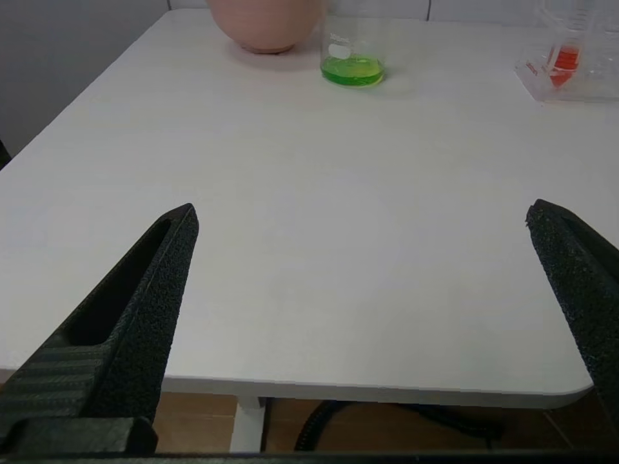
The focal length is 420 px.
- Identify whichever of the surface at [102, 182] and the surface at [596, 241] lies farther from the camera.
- Probably the surface at [102, 182].
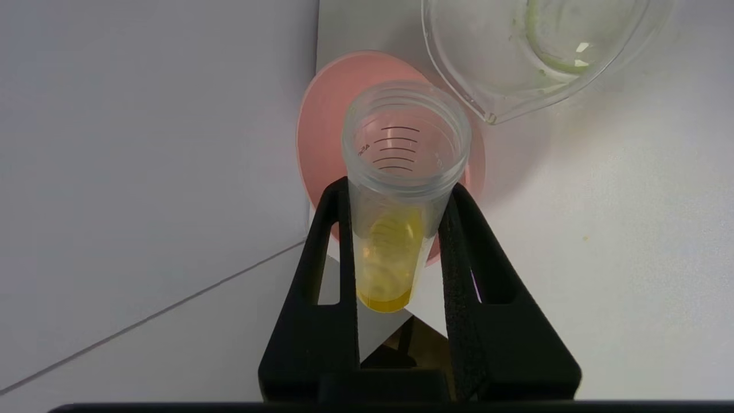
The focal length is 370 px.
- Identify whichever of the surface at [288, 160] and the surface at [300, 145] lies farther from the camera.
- Probably the surface at [288, 160].
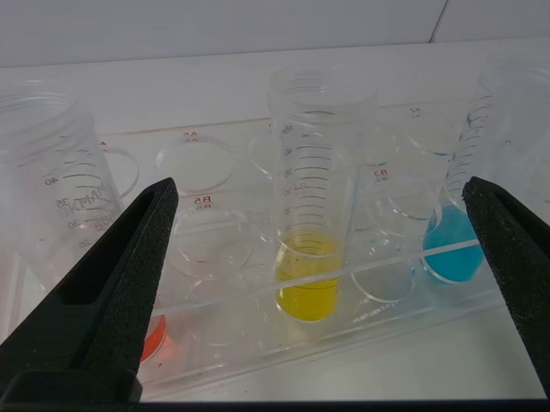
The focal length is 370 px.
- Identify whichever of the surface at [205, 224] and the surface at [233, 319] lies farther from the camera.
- Probably the surface at [205, 224].
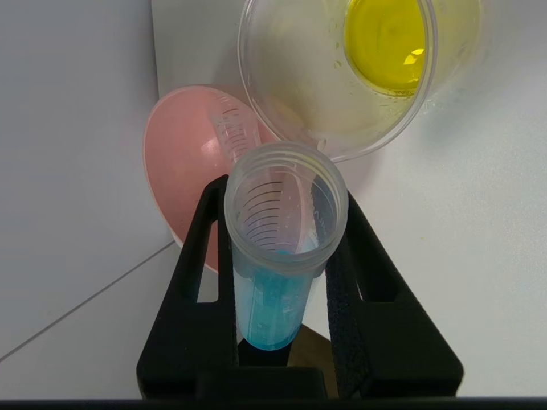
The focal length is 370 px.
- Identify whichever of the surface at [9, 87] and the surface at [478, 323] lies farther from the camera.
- Probably the surface at [478, 323].
